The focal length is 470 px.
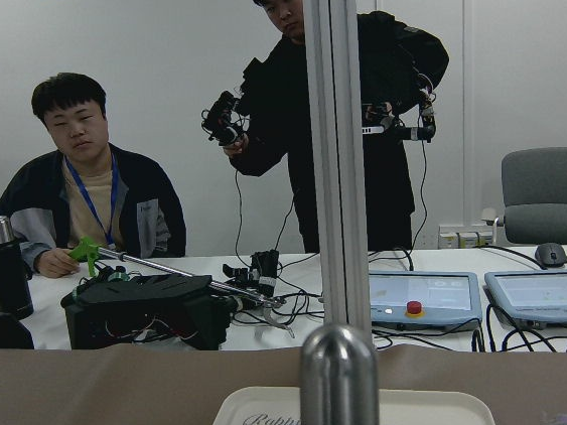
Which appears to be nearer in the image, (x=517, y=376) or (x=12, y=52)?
(x=517, y=376)

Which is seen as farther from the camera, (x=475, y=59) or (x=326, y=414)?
(x=475, y=59)

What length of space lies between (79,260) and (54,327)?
362 mm

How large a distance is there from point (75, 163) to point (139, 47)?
4.557ft

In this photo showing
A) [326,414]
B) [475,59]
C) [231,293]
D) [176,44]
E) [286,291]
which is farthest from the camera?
[176,44]

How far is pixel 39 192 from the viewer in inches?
56.45

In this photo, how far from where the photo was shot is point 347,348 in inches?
5.22

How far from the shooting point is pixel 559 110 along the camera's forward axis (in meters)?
2.324

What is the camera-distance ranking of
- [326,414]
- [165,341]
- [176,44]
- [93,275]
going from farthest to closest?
[176,44] > [93,275] > [165,341] > [326,414]

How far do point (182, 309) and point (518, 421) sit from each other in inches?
22.10

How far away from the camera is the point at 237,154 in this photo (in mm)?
1566

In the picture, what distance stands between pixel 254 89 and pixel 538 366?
3.020 feet

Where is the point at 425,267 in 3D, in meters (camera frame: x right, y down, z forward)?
(0.366, 0.142, 1.193)

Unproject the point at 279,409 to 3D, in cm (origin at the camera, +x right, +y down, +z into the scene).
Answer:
(-0.5, 23.4, 56.0)

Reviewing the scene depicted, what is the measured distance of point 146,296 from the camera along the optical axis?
0.865m

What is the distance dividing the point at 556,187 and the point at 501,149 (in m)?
0.476

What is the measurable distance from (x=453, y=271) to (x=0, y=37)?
2.722 metres

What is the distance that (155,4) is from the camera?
2.465 m

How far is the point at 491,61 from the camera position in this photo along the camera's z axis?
2.303 meters

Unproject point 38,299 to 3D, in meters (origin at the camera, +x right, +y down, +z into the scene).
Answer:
(-0.631, 0.224, 1.228)

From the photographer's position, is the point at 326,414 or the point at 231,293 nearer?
the point at 326,414

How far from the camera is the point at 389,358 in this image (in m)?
0.631

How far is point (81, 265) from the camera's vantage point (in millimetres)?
1459
